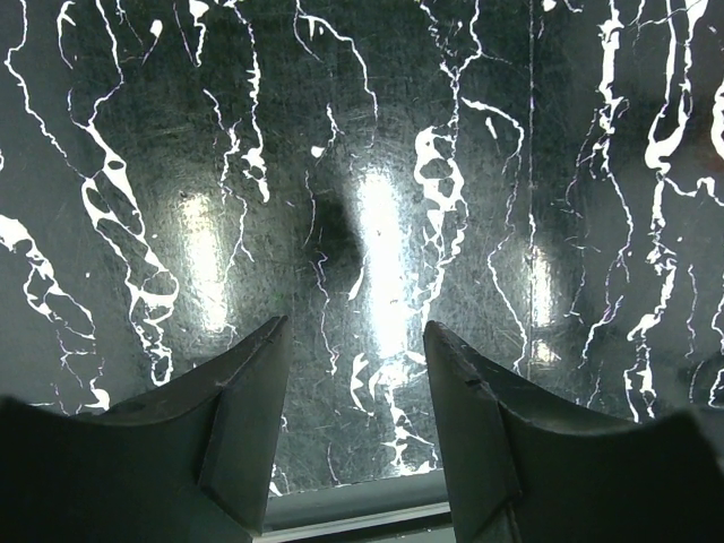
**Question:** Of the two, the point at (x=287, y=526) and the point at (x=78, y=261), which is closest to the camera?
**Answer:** point at (x=78, y=261)

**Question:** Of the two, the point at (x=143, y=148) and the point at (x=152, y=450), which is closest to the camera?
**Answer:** point at (x=152, y=450)

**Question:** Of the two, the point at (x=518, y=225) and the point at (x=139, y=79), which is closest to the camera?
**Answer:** point at (x=139, y=79)

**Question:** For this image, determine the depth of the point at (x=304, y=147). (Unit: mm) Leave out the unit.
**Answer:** 220

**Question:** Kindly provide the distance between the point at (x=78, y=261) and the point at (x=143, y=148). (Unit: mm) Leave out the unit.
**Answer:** 66

